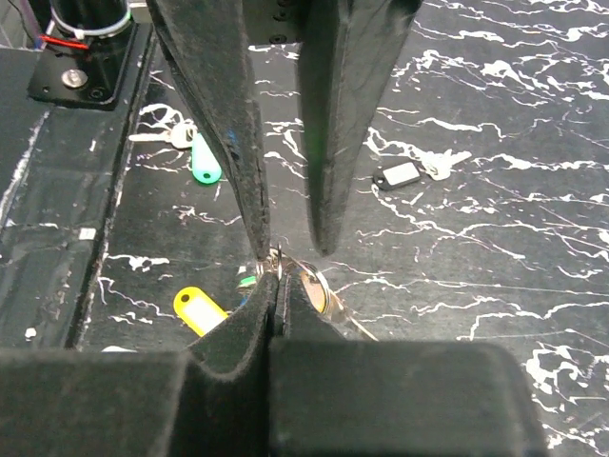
**Tell me how far into the scene the spot at [25, 262] sits, measured from the camera.**
0.278 metres.

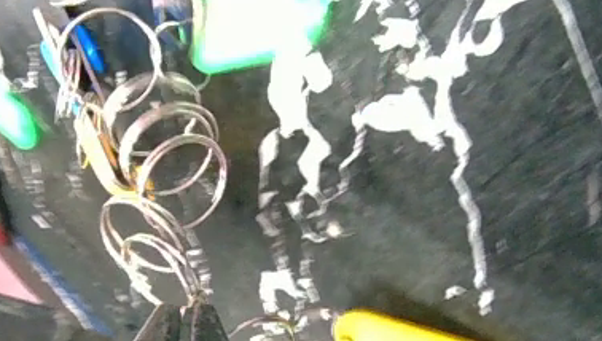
**Tell me how far into the scene the spot at [394, 252] sits, measured from the camera.**
0.167 metres.

